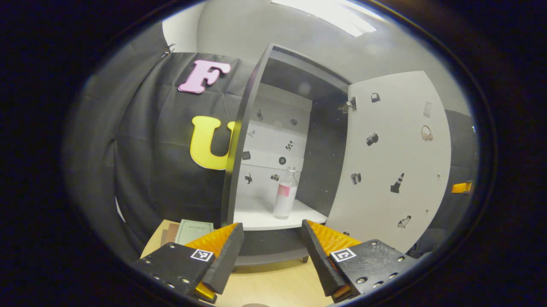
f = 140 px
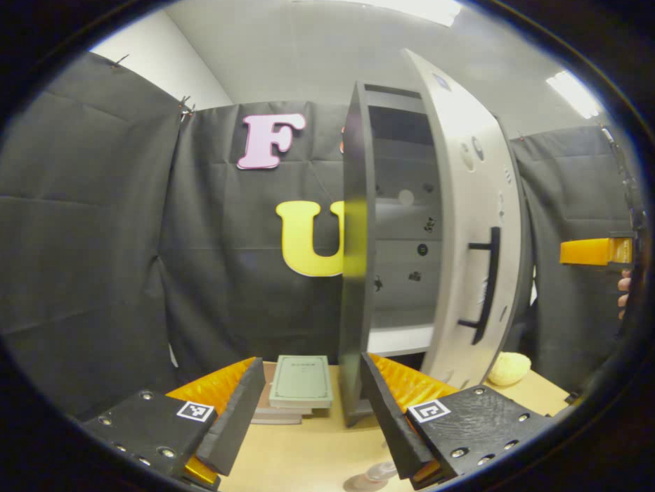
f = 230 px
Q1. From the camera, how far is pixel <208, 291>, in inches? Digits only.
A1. 30.8

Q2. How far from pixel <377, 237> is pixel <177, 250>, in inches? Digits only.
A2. 30.3

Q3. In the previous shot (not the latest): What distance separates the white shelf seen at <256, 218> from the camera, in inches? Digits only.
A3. 16.0

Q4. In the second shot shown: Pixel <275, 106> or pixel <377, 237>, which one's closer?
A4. pixel <377, 237>

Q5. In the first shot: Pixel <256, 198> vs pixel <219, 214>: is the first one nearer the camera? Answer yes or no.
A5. Yes

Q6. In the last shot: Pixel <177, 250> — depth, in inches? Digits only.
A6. 30.2

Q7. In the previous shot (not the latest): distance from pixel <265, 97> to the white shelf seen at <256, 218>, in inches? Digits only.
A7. 23.3

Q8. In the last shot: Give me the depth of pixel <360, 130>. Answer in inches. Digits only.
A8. 15.3

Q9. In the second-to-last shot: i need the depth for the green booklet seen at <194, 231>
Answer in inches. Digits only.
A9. 18.4

